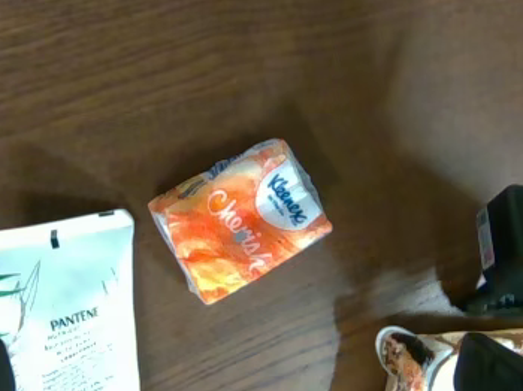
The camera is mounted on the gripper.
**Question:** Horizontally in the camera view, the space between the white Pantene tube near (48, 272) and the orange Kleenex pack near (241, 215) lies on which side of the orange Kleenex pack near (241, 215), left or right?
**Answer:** left

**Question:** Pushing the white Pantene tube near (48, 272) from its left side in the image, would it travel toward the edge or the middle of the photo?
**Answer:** the middle

